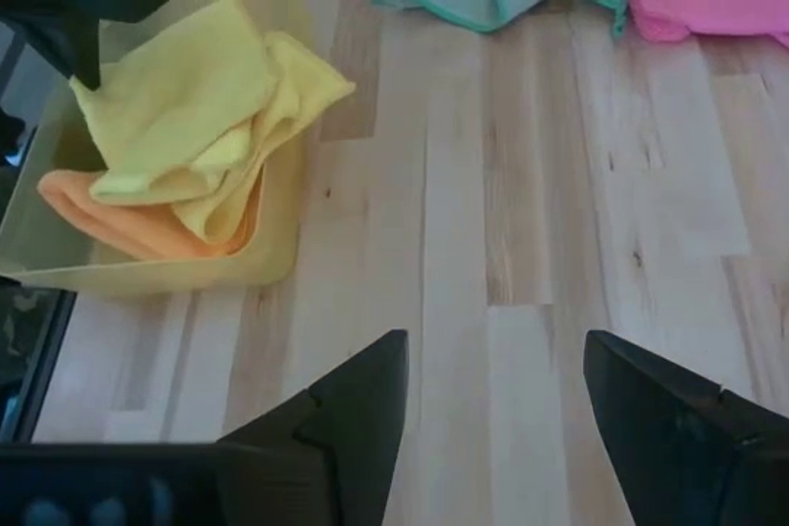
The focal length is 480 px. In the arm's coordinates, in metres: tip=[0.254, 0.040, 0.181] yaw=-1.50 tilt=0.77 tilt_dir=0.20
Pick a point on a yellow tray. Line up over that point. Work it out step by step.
Yellow tray: at (262, 254)
Spot straight below the gripper: (511, 421)
Gap right in the picture ≈ -0.154 m
Gap up in the picture ≈ 0.099 m
Picture right, in the arm's axes = (cos(yaw), sin(yaw)) = (cos(-1.50), sin(-1.50)) = (0.071, -0.997)
Picture up, in the arm's axes = (-sin(yaw), cos(yaw)) = (0.997, 0.071)
Move = gap right · picture right + gap up · picture up = -0.154 · (0.071, -0.997) + 0.099 · (0.997, 0.071) = (0.088, 0.161) m
New position = tip + move = (0.254, 0.040) + (0.088, 0.161) = (0.342, 0.201) m
Length of the move = √(0.088² + 0.161²) = 0.183 m
Lined up before the move (within 0.02 m)? 0.183 ≥ 0.02, so no
